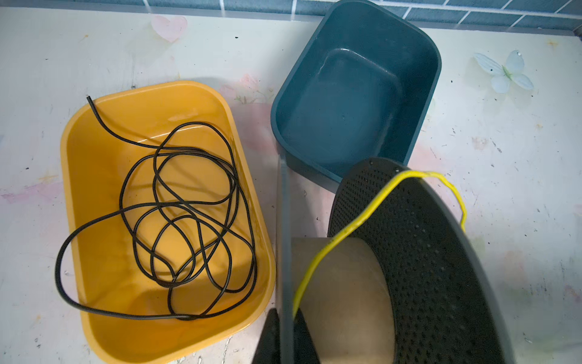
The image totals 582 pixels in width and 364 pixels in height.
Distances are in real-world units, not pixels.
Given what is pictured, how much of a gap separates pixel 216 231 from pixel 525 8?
26.95 inches

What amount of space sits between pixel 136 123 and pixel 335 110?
0.266 m

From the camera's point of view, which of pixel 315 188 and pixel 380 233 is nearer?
pixel 380 233

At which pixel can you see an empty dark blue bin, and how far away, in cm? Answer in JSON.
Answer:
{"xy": [434, 62], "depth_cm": 27.4}

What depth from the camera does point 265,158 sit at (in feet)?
0.932

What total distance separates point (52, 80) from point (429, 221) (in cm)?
45.1

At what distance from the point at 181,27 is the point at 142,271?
0.337m

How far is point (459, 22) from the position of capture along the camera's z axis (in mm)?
413

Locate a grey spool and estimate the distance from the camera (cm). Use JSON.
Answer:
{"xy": [419, 252], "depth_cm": 9.3}

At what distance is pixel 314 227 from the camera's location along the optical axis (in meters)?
0.270

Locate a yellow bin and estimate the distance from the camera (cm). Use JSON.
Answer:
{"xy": [72, 132], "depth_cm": 20.1}

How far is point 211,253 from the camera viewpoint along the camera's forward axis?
0.774 ft

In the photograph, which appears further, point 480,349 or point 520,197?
point 520,197

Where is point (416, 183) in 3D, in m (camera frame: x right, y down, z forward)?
(0.063, -0.006, 0.096)

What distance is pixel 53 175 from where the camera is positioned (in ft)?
0.826

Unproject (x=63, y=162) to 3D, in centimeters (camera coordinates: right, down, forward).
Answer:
(-20.7, -3.3, 19.2)

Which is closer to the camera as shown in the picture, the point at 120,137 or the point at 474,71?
the point at 120,137

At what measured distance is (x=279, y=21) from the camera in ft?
1.120

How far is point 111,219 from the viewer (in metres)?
0.223

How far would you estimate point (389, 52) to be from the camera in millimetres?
311
